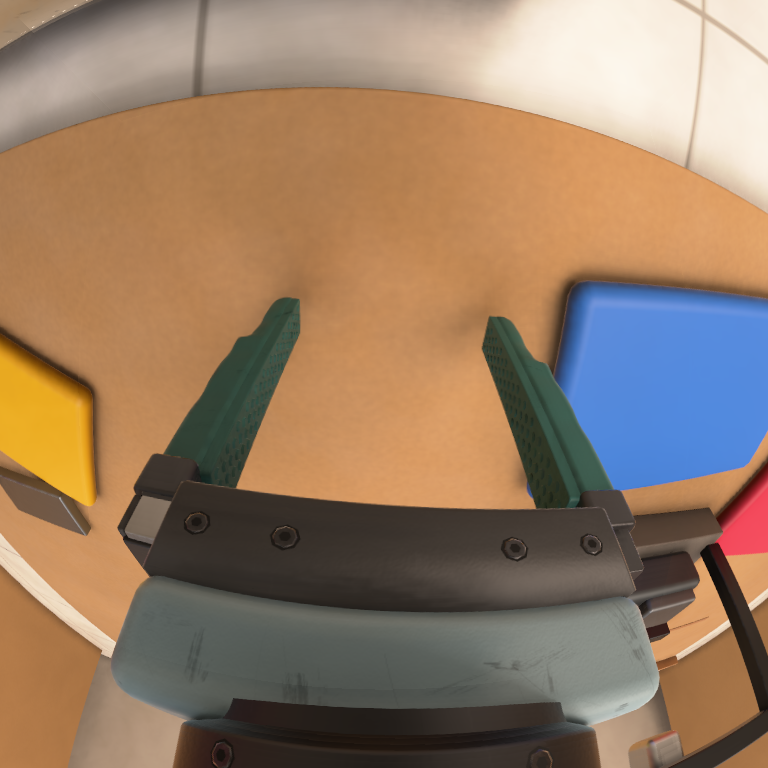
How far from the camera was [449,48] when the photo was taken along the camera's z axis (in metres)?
0.147

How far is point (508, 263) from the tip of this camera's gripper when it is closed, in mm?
61

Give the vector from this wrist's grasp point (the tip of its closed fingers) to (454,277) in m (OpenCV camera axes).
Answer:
(0.028, -0.023, 0.006)

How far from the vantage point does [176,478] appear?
71 millimetres

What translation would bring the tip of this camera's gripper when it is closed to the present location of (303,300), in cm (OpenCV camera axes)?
(-4.3, -1.4, 1.5)

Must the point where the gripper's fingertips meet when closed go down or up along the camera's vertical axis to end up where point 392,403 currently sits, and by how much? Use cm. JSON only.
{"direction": "down", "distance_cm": 3.7}

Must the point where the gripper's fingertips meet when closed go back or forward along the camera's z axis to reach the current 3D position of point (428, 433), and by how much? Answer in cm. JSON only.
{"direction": "forward", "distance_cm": 6.0}

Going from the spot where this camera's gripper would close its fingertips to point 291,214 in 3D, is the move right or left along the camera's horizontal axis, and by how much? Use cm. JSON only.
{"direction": "left", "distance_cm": 4.5}

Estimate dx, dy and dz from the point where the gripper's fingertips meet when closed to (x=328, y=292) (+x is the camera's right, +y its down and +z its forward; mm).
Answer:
(-30, -17, 12)

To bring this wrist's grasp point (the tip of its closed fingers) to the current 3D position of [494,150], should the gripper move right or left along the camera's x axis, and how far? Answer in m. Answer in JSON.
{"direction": "right", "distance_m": 0.042}

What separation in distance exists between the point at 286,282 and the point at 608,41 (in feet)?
0.754

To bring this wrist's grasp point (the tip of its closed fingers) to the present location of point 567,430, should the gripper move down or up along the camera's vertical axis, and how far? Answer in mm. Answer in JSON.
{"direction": "down", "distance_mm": 39}

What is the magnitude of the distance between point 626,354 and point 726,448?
0.502 feet

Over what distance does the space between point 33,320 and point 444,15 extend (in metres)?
0.310

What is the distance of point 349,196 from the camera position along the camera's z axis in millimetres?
153

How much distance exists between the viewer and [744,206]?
5.26 inches

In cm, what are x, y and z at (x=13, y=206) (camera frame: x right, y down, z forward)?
(-22.4, -10.7, 14.0)

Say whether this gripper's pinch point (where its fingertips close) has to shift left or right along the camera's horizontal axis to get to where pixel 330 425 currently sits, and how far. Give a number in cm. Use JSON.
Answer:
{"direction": "left", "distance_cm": 3.5}

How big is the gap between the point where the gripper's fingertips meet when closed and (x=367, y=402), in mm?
62

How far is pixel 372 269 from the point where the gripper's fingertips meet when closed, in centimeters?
2.8
